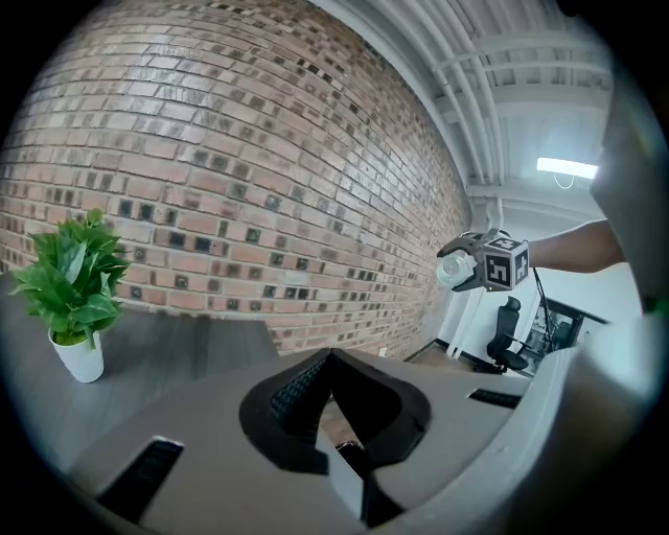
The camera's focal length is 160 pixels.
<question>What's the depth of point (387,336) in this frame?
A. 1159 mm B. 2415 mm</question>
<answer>A. 1159 mm</answer>
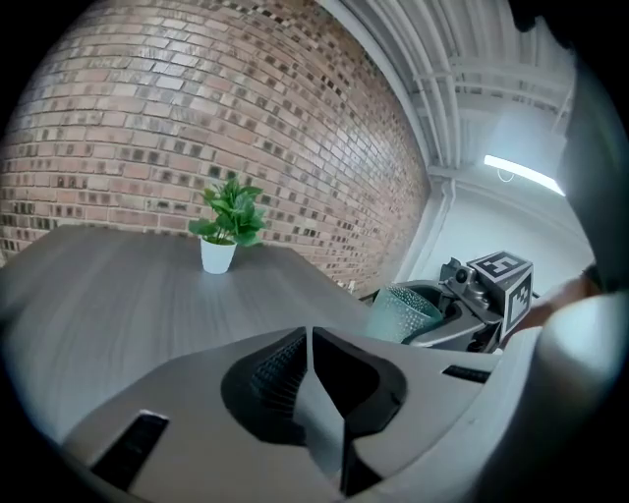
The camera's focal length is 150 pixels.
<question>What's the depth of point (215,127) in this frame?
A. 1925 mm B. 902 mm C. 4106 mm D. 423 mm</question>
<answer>D. 423 mm</answer>
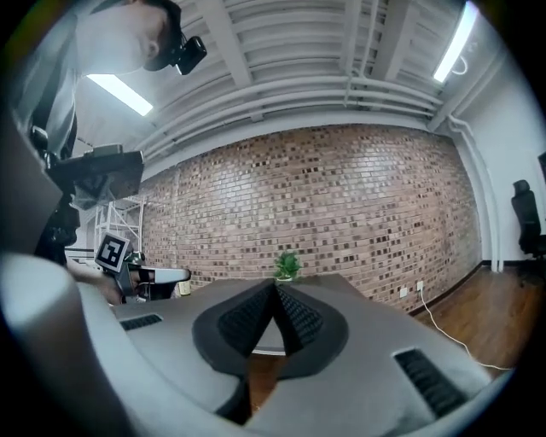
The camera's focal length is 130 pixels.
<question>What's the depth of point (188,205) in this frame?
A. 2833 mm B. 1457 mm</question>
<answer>B. 1457 mm</answer>
